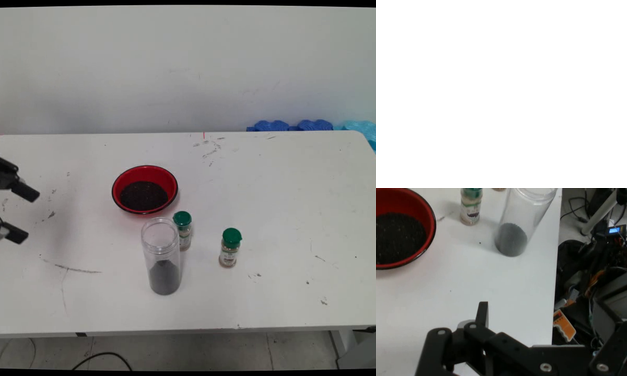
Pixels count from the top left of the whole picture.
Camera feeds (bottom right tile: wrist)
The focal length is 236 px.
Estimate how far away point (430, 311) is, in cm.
40.3
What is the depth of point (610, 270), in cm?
73.5
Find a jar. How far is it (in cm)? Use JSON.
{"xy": [518, 223], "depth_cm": 35.8}
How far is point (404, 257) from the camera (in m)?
0.387
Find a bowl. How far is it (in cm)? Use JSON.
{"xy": [399, 231], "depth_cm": 40.4}
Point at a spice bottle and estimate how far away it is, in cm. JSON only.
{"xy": [470, 207], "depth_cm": 42.1}
